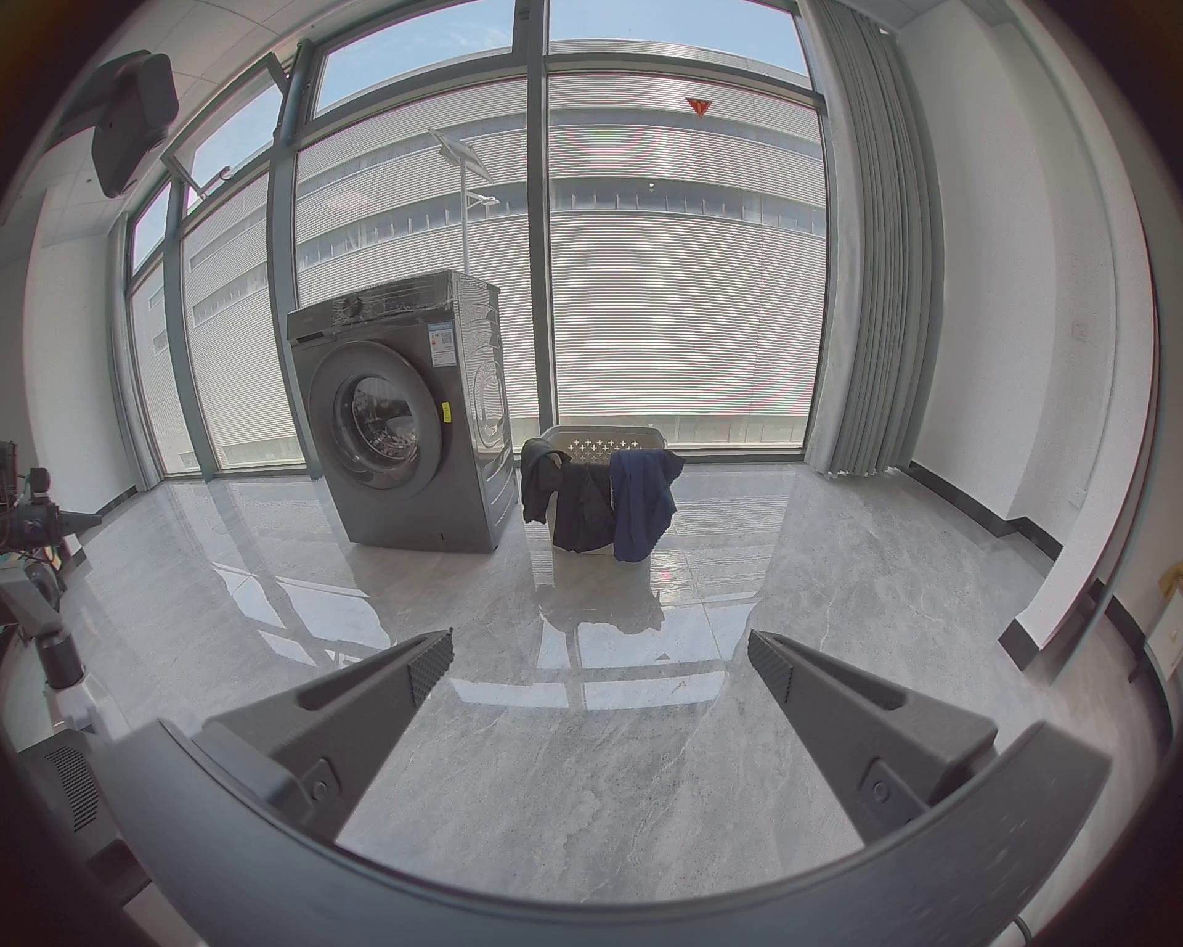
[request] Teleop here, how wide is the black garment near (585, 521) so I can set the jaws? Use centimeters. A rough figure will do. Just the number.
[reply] 16
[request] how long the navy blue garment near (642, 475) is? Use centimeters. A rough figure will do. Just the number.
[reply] 29
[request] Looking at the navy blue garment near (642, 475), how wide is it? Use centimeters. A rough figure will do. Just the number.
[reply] 16
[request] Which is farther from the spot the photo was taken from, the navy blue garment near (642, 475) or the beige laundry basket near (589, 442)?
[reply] beige laundry basket
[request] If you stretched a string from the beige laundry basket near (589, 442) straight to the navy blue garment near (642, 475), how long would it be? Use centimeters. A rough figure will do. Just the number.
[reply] 34
